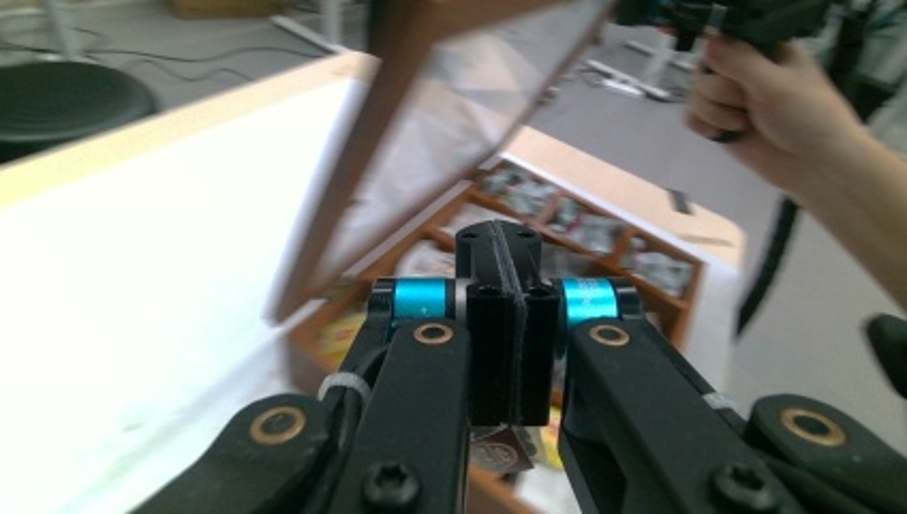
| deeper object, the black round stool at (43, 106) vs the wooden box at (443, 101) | black round stool |
